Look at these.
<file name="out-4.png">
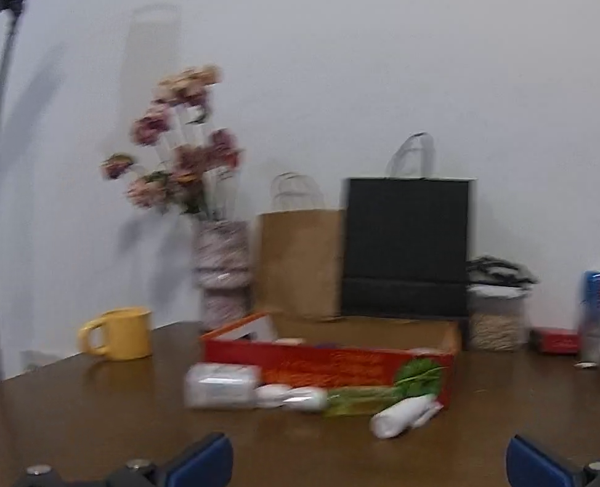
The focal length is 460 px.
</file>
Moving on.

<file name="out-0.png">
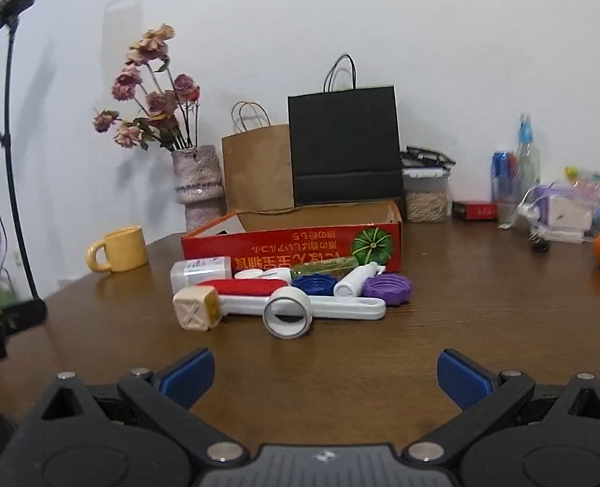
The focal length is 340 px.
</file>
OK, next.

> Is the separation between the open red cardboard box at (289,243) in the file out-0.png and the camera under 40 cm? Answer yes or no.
No.
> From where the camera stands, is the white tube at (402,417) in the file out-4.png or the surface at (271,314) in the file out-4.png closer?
Looks like the white tube at (402,417) in the file out-4.png.
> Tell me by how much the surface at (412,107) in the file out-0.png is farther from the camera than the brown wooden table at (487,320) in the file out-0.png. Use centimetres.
By about 49.7 cm.
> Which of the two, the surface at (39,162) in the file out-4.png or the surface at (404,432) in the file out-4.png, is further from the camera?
The surface at (39,162) in the file out-4.png.
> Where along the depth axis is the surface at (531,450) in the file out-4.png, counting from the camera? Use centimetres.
10.3 cm from the camera.
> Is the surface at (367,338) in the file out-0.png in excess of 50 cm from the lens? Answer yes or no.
No.
